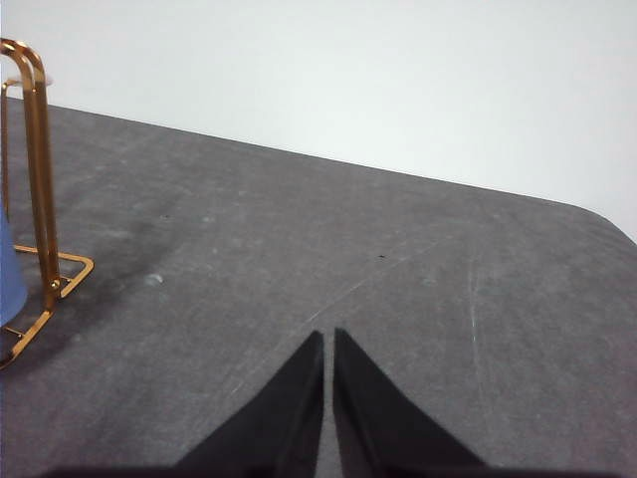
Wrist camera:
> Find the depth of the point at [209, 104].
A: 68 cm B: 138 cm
A: 68 cm
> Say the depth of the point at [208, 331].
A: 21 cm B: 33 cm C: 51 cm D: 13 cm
B: 33 cm
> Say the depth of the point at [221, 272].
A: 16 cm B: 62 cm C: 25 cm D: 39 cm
D: 39 cm
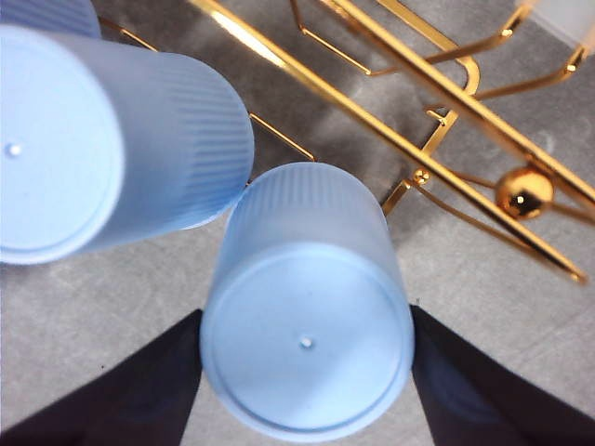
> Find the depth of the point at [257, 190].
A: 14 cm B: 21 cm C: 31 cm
A: 14 cm
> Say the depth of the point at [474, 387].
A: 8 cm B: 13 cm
A: 8 cm
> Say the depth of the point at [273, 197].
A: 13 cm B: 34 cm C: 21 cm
A: 13 cm
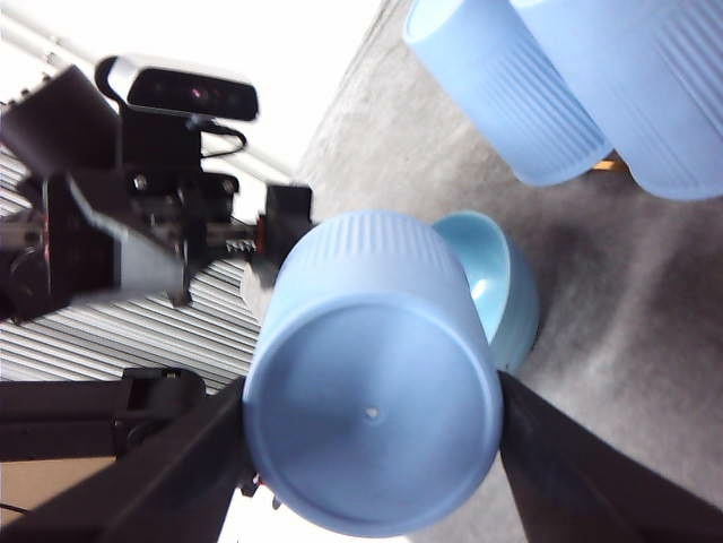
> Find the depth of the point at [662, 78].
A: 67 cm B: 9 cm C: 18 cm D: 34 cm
C: 18 cm
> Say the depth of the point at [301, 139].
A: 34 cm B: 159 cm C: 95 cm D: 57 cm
C: 95 cm
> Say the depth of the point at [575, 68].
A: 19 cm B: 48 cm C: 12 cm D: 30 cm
A: 19 cm
